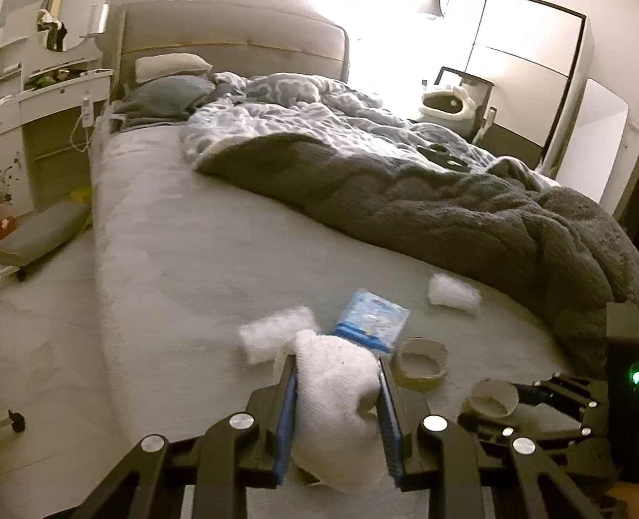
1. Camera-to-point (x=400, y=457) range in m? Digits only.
0.062
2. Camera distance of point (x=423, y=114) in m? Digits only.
1.639
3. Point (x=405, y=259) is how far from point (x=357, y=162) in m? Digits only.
0.154
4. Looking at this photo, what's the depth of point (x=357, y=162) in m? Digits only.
0.414
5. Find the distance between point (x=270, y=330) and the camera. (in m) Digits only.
0.221
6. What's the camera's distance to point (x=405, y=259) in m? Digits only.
0.380
